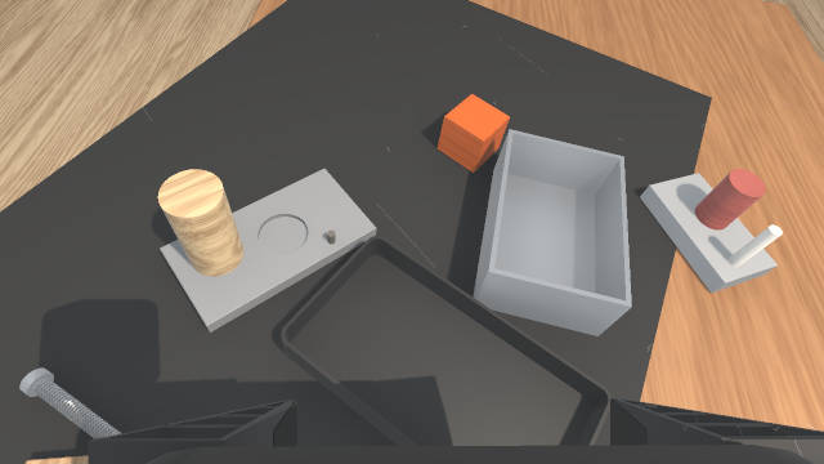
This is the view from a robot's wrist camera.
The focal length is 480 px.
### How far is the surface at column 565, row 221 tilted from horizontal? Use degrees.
0°

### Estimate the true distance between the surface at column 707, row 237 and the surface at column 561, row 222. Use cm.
9 centimetres

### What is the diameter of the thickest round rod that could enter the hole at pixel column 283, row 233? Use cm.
3 centimetres

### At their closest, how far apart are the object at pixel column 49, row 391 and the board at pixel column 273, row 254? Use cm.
6 centimetres

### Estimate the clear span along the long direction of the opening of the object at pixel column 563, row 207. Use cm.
10 centimetres

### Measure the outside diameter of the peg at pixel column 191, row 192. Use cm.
3 centimetres

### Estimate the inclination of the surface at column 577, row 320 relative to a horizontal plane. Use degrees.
90°

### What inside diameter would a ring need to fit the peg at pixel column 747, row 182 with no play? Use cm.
2 centimetres

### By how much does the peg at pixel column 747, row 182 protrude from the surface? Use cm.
4 centimetres

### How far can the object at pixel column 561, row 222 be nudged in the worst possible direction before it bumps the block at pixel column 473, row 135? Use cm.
1 centimetre

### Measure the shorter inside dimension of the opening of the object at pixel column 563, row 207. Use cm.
7 centimetres

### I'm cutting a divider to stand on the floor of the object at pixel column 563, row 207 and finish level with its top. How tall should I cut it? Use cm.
4 centimetres

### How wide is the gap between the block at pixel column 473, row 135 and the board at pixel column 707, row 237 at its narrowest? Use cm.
11 centimetres

